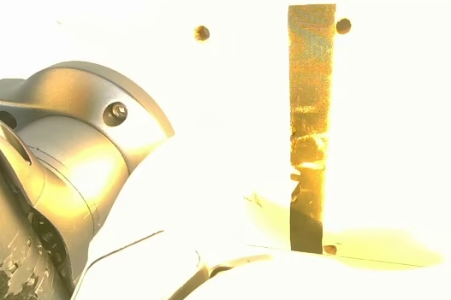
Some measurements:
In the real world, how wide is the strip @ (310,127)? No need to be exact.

19 millimeters.

